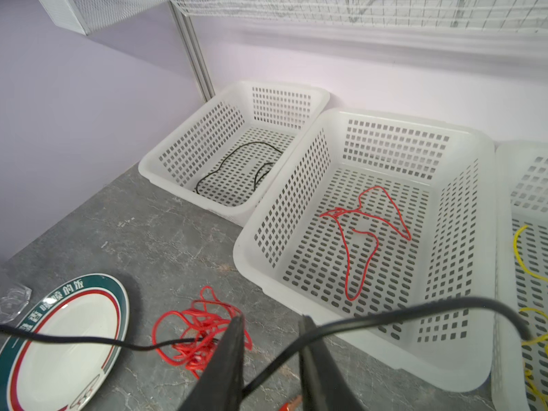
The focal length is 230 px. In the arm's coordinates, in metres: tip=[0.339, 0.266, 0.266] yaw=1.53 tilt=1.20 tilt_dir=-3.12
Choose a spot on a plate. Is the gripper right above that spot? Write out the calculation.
Plate: pixel (42, 377)
Spot straight below the gripper: (302, 386)
Error right in the image: about -0.372 m
Error up in the image: about 0.017 m
Image right, in the arm's axes = (cos(yaw), sin(yaw)) = (cos(1.53), sin(1.53)) = (0.041, 0.999)
Image up, in the arm's axes = (-sin(yaw), cos(yaw)) = (-0.999, 0.041)
Move = error right * image right + error up * image up = -0.372 * (0.041, 0.999) + 0.017 * (-0.999, 0.041) = (-0.032, -0.371) m
New position = tip + move = (0.339, 0.266) + (-0.032, -0.371) = (0.307, -0.105) m
Length of the move = sqrt((-0.032)^2 + (-0.371)^2) = 0.372 m
Lined up (within 0.02 m)? 0.372 >= 0.02, so no
